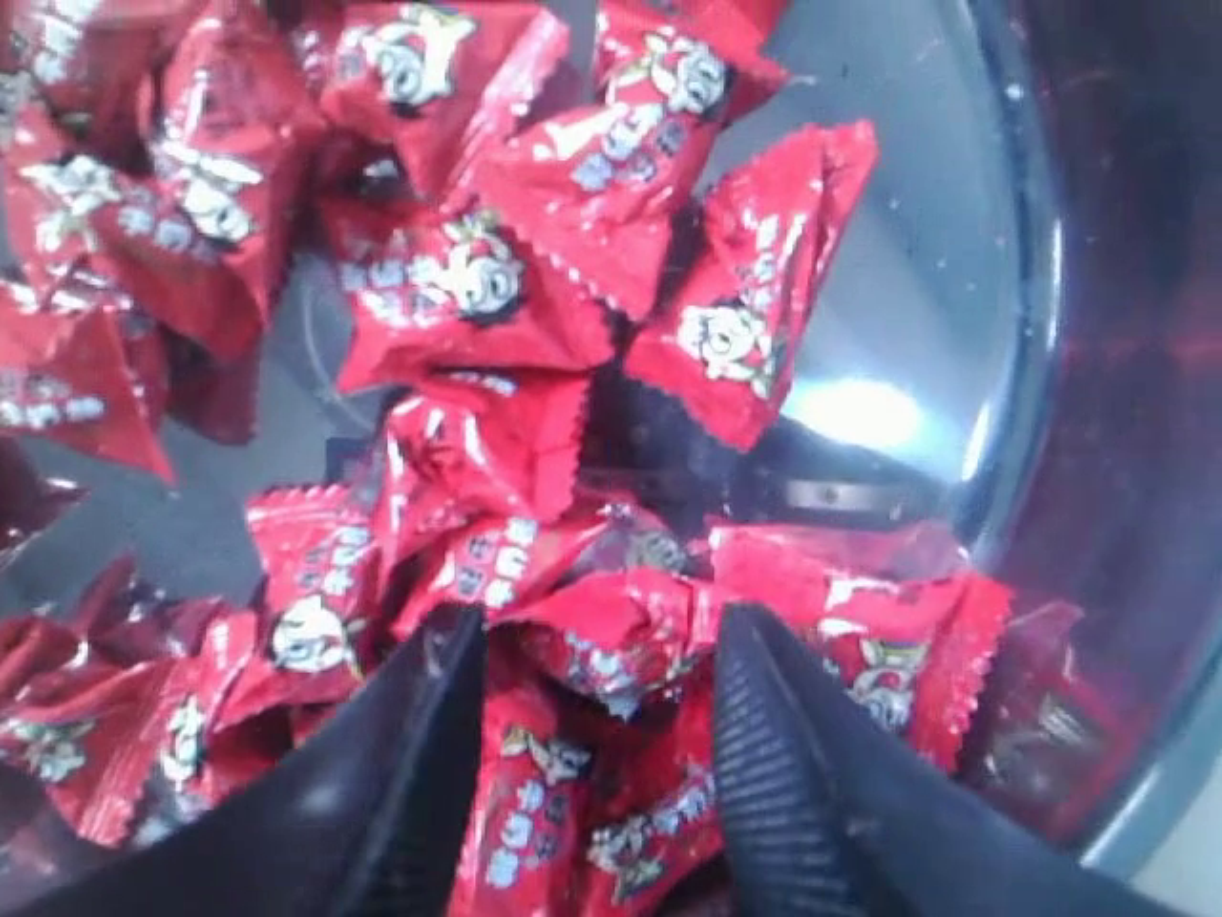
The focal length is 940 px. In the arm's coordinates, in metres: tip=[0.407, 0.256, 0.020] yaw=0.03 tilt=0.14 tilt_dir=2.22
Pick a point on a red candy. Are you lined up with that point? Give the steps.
Red candy: pixel (611, 650)
Going straight down, the gripper lands at: (608, 635)
Error right in the picture ≈ 0.001 m
Error up in the picture ≈ -0.002 m
Picture right, in the arm's axes = (cos(yaw), sin(yaw)) = (cos(0.03), sin(0.03)) = (1.000, 0.030)
Picture up, in the arm's axes = (-sin(yaw), cos(yaw)) = (-0.030, 1.000)
Move = error right × picture right + error up × picture up = 0.001 × (1.000, 0.030) + (-0.002) × (-0.030, 1.000) = (0.001, -0.002) m
New position = tip + move = (0.407, 0.256) + (0.001, -0.002) = (0.408, 0.254) m
Length of the move = √(0.001² + (-0.002)²) = 0.002 m
Lined up (within 0.02 m)? 0.002 < 0.02, so yes
